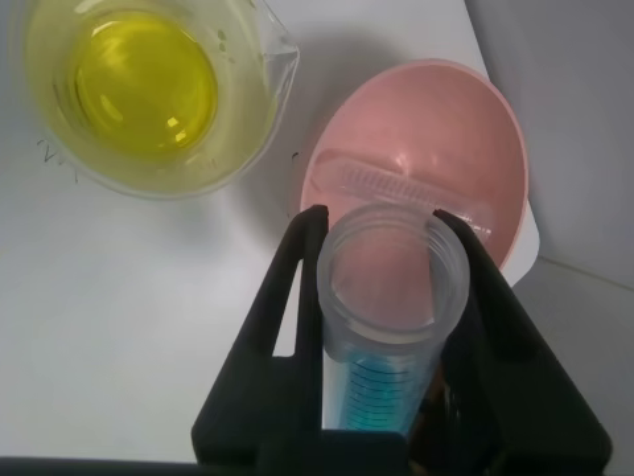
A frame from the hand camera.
**Question:** depth from camera for the pink bowl at (477, 134)
A rough figure will do. Reply in plain English.
**Answer:** About 0.26 m from the camera.

**Question:** Looking at this photo, is the spot at pixel (239, 451) farther from the camera than the spot at pixel (632, 333)? (yes/no)
**Answer:** No.

**Question:** Hey, which is nearer the camera, the spot at pixel (25, 249) or the spot at pixel (241, 312)? Reply in plain English.
**Answer:** Pretty sure it's the spot at pixel (25, 249).

**Question:** How far does the camera sit from the spot at pixel (588, 147)? A rough figure will do. Reply in plain English.
**Answer:** Estimated at 0.28 m.

**Question:** Give the depth of the spot at pixel (112, 245) relative to the camera. A rough figure will do. Reply in plain English.
**Answer:** Maybe 0.24 m.

**Question:** How far is the spot at pixel (587, 82) from where the picture was taken? A rough figure will do. Reply in plain English.
**Answer:** Roughly 0.25 m from the viewpoint.

